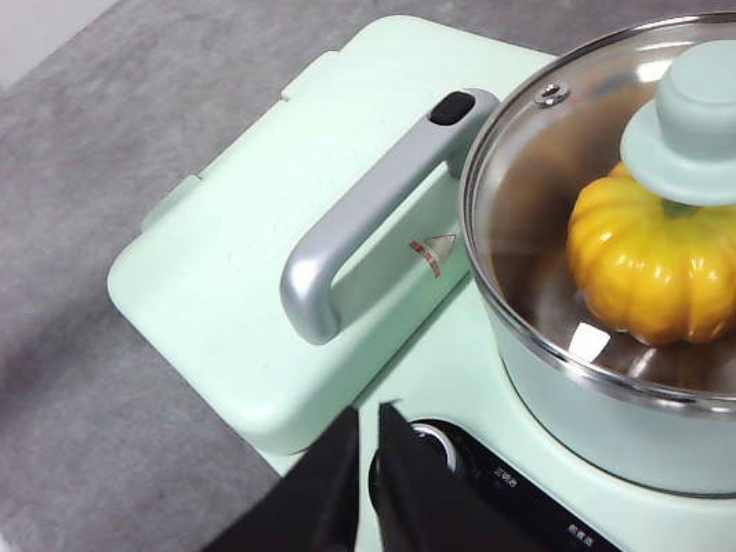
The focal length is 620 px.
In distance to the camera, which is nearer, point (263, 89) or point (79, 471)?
point (79, 471)

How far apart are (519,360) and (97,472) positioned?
28.9 centimetres

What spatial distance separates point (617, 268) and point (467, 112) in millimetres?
94

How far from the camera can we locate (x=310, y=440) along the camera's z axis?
28.6 cm

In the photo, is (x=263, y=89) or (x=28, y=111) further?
(x=28, y=111)

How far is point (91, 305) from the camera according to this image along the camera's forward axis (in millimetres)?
471

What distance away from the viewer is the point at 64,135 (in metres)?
0.622

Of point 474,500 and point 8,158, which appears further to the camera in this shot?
point 8,158

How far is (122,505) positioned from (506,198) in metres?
0.285

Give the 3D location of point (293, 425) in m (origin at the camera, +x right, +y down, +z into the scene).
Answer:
(-0.033, 0.066, 0.274)

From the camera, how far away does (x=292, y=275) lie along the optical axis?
0.860ft

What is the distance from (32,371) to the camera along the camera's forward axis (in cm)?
45.2

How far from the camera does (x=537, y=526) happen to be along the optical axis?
0.240 m

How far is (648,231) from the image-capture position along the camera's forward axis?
0.241 meters

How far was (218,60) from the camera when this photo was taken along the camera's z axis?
0.611m

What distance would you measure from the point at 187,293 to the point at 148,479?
0.420 ft

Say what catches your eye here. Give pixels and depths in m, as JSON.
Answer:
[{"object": "pumpkin", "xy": [674, 268], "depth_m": 0.233}]

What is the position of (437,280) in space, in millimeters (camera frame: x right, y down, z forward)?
(33, 2, 297)
